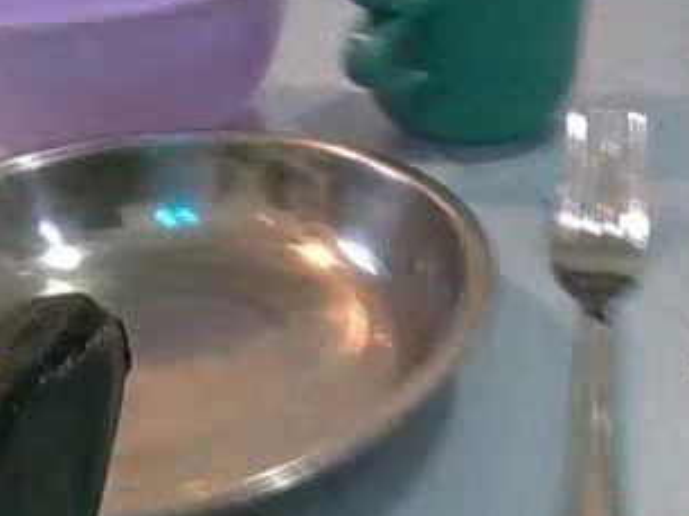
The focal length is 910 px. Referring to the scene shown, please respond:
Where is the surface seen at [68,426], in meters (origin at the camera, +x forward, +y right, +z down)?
(0.082, -0.025, 0.015)

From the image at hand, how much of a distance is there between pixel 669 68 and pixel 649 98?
41 millimetres

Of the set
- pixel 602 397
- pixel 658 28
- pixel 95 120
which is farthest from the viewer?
pixel 658 28

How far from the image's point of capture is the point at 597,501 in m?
0.17

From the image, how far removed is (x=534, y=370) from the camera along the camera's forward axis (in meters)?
0.21

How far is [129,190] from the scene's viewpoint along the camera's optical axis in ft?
0.89

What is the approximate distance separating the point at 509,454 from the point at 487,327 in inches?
1.79

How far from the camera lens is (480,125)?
0.32 meters

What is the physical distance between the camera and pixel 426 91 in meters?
0.31

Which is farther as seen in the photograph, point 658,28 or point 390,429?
point 658,28

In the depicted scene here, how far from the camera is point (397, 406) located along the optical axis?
157 mm

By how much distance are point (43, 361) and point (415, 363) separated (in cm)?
13.2

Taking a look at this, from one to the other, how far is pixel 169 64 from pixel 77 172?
4.5 cm

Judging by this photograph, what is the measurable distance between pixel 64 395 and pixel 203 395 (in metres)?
0.13

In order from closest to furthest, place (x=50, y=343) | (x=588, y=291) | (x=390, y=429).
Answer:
(x=50, y=343), (x=390, y=429), (x=588, y=291)

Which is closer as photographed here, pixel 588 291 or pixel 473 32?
pixel 588 291

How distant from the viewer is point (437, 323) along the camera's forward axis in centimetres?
20.6

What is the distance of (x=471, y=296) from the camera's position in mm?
188

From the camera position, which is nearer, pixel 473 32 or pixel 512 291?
pixel 512 291

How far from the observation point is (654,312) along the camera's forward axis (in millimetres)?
231

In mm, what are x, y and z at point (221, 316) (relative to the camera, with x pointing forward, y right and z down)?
(237, -32, 15)

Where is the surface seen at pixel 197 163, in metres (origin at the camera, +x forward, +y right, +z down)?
(0.273, -0.044, -0.028)

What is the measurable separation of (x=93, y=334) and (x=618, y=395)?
0.469ft
